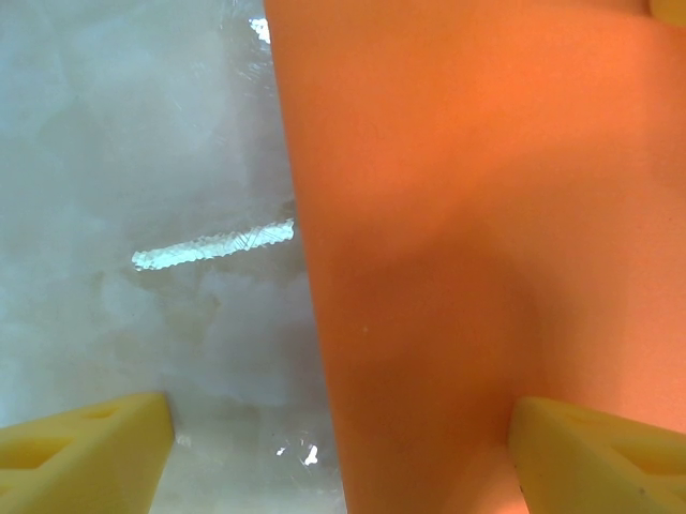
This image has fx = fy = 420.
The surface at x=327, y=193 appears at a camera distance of 0.084 m.
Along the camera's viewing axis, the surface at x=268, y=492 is 0.095 m out.
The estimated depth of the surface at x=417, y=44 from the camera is 0.080 m.
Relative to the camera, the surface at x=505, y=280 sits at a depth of 0.088 m.
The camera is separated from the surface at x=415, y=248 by 0.087 m.
